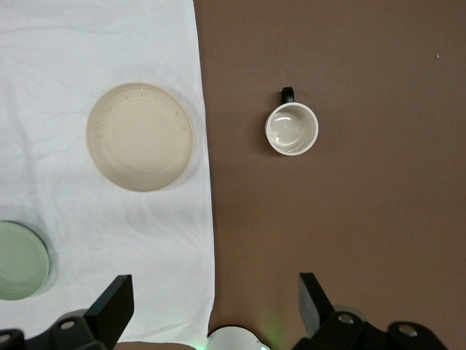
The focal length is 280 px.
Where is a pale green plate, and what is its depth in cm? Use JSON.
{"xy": [22, 260], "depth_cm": 66.4}
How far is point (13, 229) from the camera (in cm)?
64.1
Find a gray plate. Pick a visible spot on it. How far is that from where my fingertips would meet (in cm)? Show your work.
Where the fingertips would meet: pixel (216, 278), depth: about 16.4 cm
Gray plate: pixel (140, 136), depth: about 59.3 cm
Ahead = object depth - fingertip depth = 59.3 - 16.4 = 42.9 cm
Right of the fingertips: about -18.7 cm
Down from the fingertips: about -14.3 cm
Total distance = sqrt(ahead^2 + right^2 + down^2) = sqrt(42.9^2 + (-18.7)^2 + (-14.3)^2) = 48.9 cm
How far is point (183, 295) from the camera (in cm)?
67.5
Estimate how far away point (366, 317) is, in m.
0.680
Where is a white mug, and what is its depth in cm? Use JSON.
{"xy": [291, 128], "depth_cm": 59.2}
